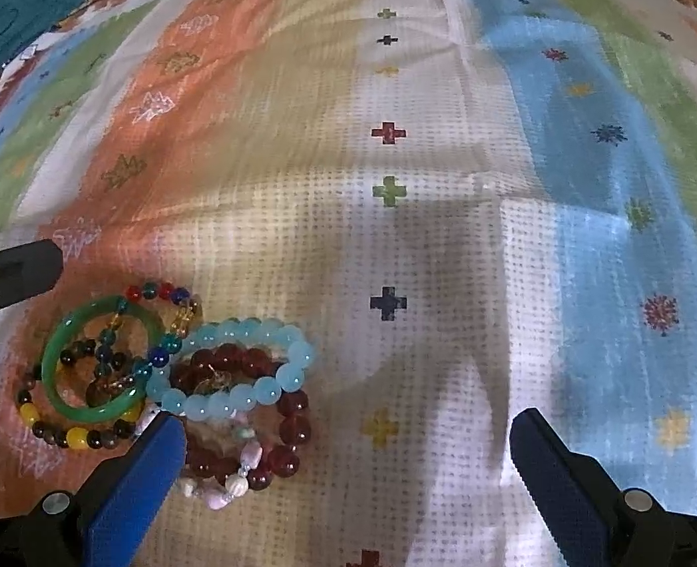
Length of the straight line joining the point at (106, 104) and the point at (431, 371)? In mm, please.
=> 350 millimetres
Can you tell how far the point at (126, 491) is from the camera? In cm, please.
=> 7.2 centimetres
